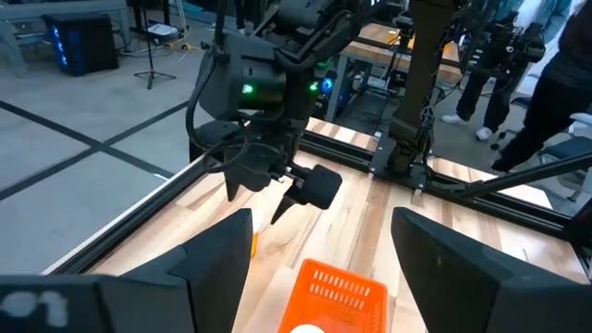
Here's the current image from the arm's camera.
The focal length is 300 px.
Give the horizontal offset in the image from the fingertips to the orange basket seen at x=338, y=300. Right: 1.7 inches
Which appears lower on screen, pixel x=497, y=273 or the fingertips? Pixel x=497, y=273
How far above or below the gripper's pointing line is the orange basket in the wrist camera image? Down: 10.0 inches
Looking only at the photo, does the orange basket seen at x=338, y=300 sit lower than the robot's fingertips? Yes
